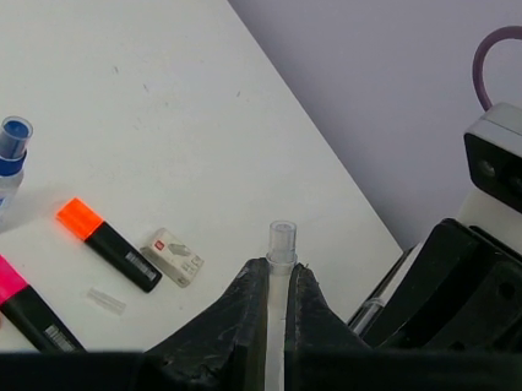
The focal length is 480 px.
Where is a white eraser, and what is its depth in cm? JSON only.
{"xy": [167, 251], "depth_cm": 45.6}
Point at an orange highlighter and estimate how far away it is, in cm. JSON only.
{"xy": [76, 215], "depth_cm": 41.6}
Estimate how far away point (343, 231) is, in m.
0.691
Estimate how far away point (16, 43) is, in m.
0.471
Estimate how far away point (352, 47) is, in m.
0.734
